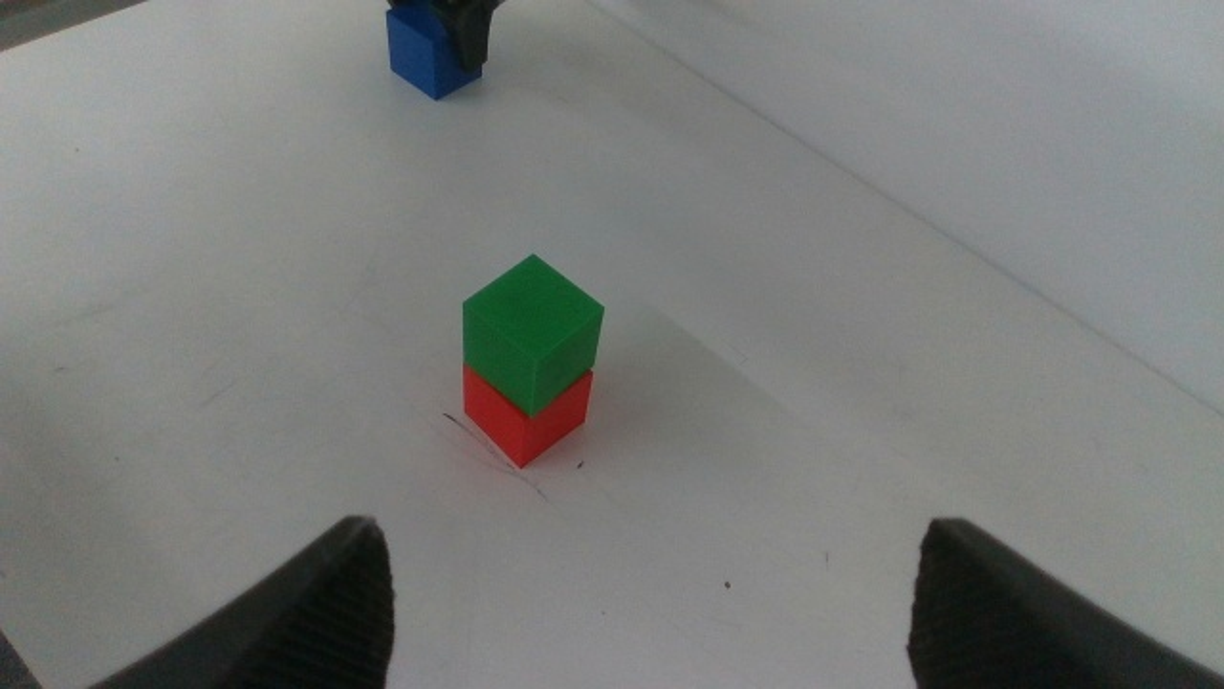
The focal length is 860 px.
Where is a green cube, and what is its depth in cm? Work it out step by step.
Location: (532, 318)
Endpoints: (480, 289), (581, 375)
Size in the image = √((581 − 480)² + (375 − 289)²) = 133 px
Real size ≈ 6.8 cm
Depth = focal length × real size ÷ size in the image = 860 × 6.8 ÷ 133 = 44.0 cm
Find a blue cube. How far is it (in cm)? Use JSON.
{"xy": [417, 41], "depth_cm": 63.2}
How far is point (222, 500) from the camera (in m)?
0.448
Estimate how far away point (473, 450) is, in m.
0.485
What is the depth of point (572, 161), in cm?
65.0
